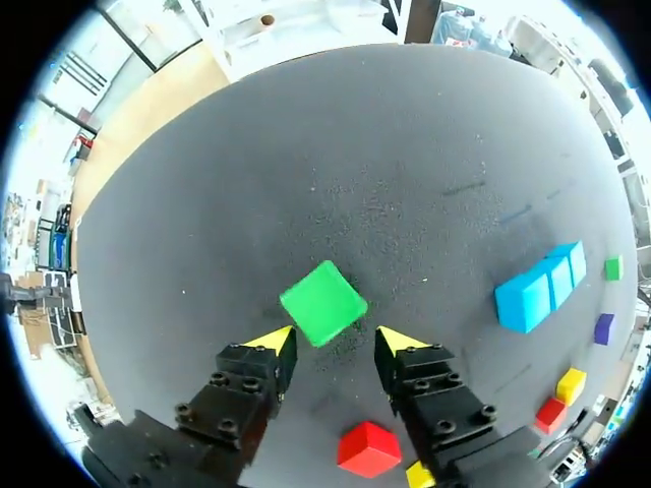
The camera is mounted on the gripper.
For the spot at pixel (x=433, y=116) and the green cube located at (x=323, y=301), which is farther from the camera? the spot at pixel (x=433, y=116)
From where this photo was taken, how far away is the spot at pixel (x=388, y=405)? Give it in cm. 11.4 centimetres
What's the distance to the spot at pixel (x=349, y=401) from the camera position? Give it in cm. 11.6 centimetres
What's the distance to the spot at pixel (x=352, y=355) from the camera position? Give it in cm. 12.0 centimetres
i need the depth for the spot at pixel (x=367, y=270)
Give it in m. 0.126 metres
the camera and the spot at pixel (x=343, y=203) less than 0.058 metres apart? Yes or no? no
